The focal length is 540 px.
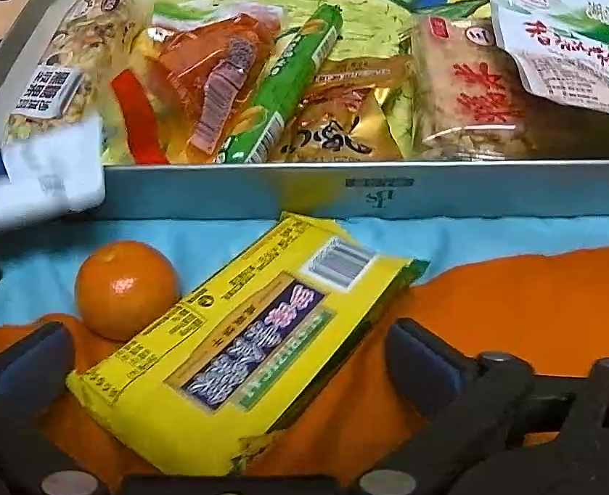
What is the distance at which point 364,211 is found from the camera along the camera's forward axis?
0.20 m

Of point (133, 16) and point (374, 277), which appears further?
point (133, 16)

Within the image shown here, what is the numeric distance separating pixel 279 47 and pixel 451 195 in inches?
4.48

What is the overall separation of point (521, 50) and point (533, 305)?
0.424 ft

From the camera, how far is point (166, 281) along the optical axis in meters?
0.17

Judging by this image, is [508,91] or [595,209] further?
[508,91]

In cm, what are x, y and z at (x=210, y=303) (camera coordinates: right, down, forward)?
(-2.7, 1.7, 15.7)

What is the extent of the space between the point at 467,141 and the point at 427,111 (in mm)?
24

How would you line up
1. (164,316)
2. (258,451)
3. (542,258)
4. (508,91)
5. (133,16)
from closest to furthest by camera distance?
1. (258,451)
2. (164,316)
3. (542,258)
4. (508,91)
5. (133,16)

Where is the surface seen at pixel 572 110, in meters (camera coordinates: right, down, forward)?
(0.114, -0.054, 0.203)

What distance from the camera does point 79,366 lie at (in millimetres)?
149

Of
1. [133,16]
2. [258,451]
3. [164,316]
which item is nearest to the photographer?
[258,451]

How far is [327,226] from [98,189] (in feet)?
0.26

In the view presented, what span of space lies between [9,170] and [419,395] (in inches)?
5.83

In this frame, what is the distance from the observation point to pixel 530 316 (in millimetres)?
160

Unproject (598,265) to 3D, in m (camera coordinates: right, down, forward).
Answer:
(0.104, 0.008, 0.171)

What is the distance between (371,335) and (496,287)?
45mm

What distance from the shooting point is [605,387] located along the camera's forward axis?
0.256 ft

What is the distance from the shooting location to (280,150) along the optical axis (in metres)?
0.21

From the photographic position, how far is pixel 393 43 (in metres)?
0.28

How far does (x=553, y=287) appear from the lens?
167mm

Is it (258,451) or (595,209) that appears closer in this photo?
(258,451)

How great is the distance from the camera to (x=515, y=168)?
0.18 meters
